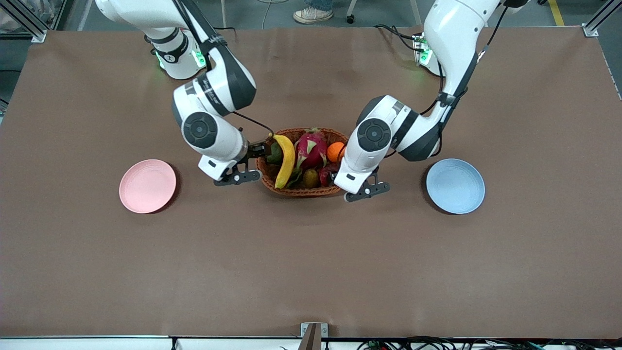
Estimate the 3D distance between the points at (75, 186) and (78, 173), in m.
0.050
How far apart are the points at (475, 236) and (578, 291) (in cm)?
33.2
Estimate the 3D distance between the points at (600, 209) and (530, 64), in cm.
61.5
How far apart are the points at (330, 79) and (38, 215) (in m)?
1.150
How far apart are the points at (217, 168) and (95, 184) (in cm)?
67.0
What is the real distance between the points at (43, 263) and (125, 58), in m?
0.829
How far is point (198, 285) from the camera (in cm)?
101.6
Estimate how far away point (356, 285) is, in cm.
100.6
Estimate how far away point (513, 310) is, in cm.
96.9
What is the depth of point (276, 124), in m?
1.214
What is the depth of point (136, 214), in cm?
109.3
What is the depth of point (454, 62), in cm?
64.1
